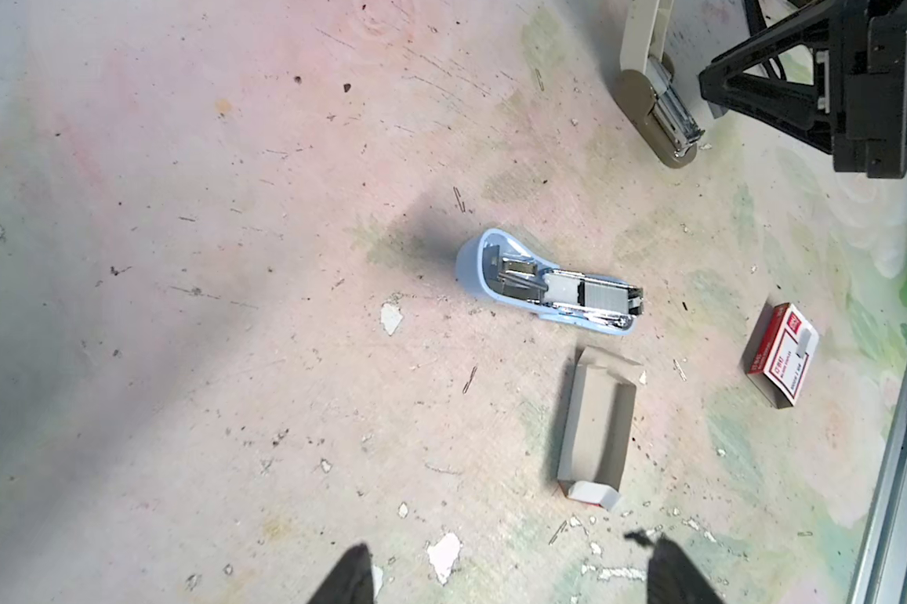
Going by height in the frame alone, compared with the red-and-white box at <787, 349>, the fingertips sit lower.
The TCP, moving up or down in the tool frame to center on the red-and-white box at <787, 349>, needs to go 97 millimetres down.
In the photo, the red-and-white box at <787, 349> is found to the right of the gripper.
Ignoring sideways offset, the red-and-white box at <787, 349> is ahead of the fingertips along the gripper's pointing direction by 195 millimetres.
